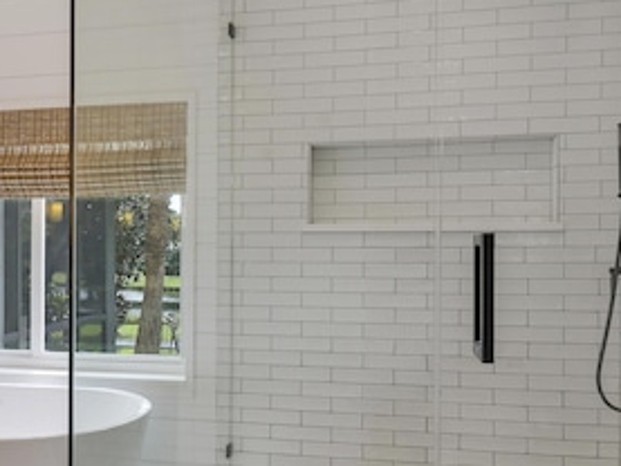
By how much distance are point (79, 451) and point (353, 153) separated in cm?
146

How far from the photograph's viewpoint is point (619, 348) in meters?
2.24

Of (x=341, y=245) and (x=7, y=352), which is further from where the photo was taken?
(x=7, y=352)

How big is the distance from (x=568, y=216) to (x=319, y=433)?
3.90ft

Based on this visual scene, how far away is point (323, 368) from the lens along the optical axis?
8.43 ft

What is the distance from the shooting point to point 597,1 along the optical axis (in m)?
2.34

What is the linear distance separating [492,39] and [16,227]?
255 centimetres

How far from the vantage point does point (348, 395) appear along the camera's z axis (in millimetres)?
2529

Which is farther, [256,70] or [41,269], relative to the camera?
[41,269]

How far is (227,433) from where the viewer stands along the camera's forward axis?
2573 mm

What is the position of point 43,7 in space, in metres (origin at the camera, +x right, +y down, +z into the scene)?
(-1.35, -1.13, 3.32)

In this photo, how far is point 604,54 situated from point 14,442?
7.67 ft

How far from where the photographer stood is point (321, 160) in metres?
2.63

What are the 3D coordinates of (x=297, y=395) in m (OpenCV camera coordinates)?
(-0.06, 0.64, 2.59)

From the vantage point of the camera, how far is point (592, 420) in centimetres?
226

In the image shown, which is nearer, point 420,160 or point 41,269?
point 420,160

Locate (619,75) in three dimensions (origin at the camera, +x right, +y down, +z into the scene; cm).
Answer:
(99, -50, 230)

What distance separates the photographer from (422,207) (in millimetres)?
2473

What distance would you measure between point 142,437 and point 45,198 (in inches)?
67.5

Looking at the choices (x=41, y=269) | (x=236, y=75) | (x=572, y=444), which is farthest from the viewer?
(x=41, y=269)

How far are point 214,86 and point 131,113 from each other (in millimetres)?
605

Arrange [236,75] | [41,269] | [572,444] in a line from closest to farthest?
[572,444] < [236,75] < [41,269]

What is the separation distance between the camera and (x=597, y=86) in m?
2.32
